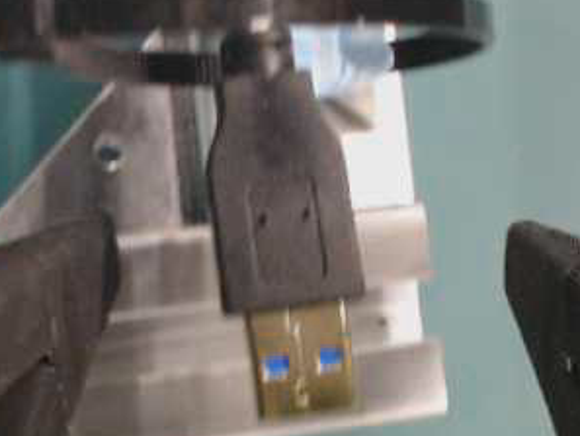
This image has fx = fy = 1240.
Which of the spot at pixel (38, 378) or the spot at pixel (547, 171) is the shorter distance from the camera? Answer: spot at pixel (38, 378)
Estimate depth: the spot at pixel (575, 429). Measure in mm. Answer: 143
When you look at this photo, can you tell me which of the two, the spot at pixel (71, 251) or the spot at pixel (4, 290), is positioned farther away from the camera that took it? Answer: spot at pixel (71, 251)
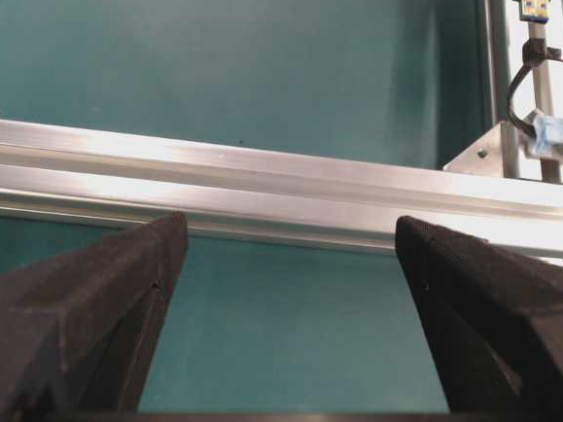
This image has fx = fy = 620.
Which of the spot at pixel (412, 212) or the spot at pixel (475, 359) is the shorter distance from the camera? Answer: spot at pixel (475, 359)
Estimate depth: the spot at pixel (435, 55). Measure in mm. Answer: 312
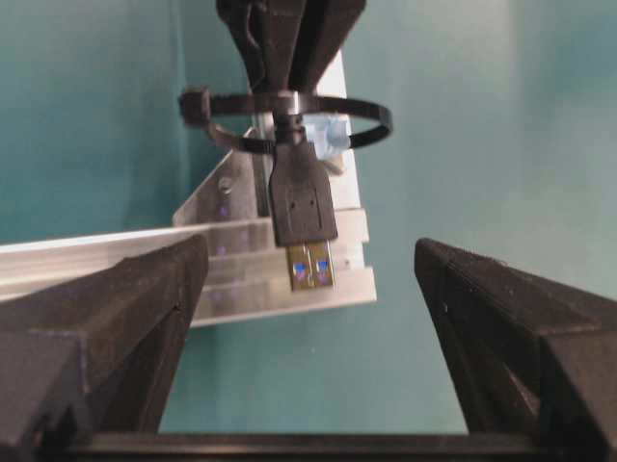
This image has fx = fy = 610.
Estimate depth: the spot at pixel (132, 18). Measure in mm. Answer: 222
